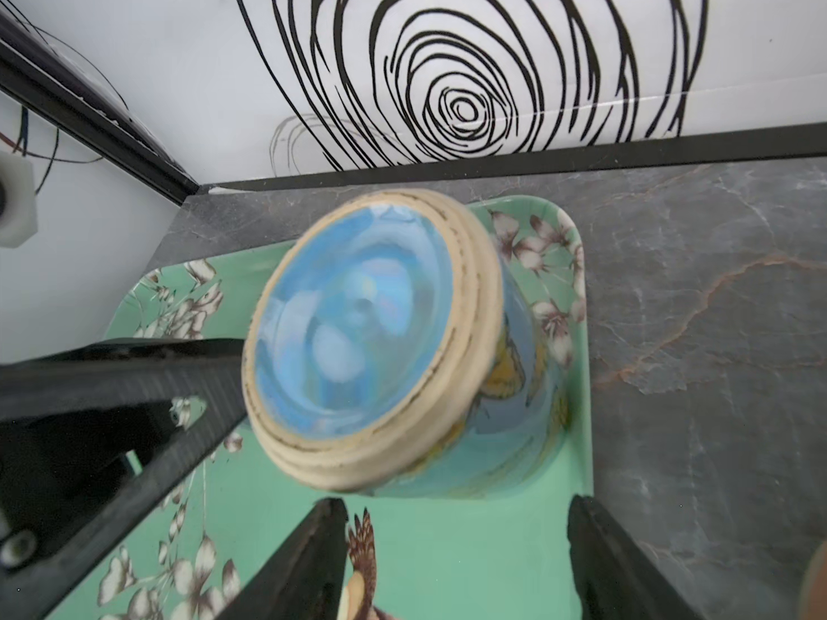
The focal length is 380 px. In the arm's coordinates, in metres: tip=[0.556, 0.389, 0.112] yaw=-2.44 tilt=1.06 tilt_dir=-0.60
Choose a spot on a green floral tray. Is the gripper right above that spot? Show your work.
Green floral tray: at (475, 577)
Going straight down, the gripper lands at: (541, 524)
Gap right in the image ≈ -0.032 m
Gap up in the image ≈ -0.018 m
Image right, in the arm's axes = (cos(yaw), sin(yaw)) = (cos(-2.44), sin(-2.44)) = (-0.764, -0.645)
Image up, in the arm's axes = (-sin(yaw), cos(yaw)) = (0.645, -0.764)
Move = gap right · image right + gap up · image up = -0.032 · (-0.764, -0.645) + (-0.018) · (0.645, -0.764) = (0.013, 0.034) m
Target = tip + move = (0.556, 0.389) + (0.013, 0.034) = (0.569, 0.423) m
Length of the move = √(0.013² + 0.034²) = 0.036 m
Lined up (within 0.02 m)? 0.036 ≥ 0.02, so no
